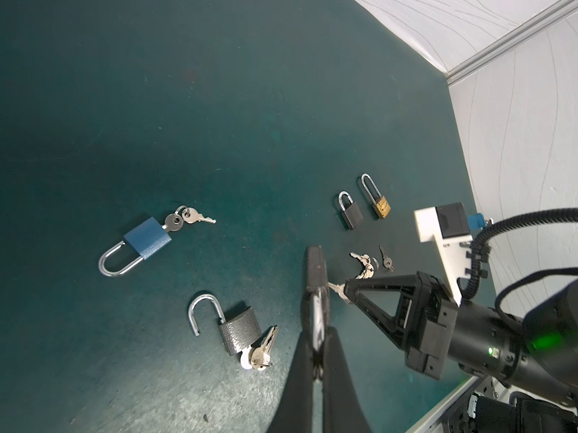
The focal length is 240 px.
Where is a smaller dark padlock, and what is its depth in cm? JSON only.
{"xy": [352, 215], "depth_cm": 34.8}
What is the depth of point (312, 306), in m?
0.093
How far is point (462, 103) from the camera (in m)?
0.767
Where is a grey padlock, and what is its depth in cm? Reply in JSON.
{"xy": [239, 331], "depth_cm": 22.3}
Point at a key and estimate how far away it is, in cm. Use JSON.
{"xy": [191, 215], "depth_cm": 22.7}
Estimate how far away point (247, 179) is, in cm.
27.2
